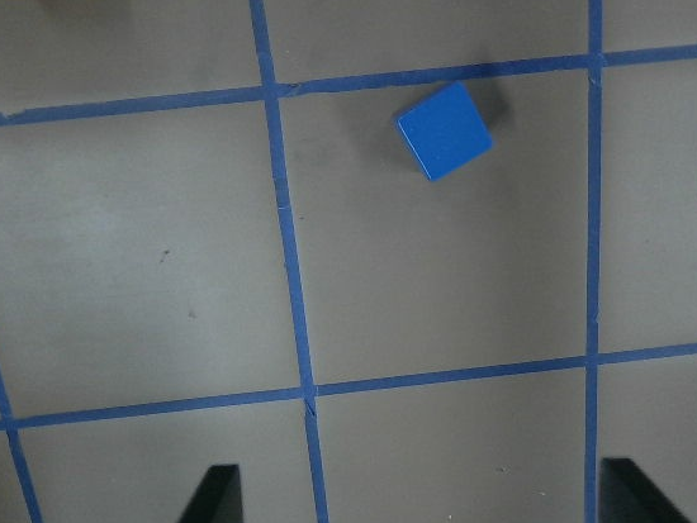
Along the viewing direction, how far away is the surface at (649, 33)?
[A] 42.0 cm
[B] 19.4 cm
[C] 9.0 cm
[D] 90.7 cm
A
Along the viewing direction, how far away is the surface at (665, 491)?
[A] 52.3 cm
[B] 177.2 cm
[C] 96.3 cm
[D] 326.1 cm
A
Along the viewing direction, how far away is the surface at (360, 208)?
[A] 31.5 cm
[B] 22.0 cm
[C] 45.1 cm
C
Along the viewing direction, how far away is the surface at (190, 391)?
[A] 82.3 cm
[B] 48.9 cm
B
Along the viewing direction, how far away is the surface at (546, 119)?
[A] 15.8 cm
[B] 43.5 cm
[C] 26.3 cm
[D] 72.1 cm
B
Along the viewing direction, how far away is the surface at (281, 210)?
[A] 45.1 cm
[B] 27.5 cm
A
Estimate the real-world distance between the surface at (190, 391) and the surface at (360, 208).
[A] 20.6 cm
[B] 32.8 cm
A
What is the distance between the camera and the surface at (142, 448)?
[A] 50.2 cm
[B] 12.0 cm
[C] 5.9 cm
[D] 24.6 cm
A
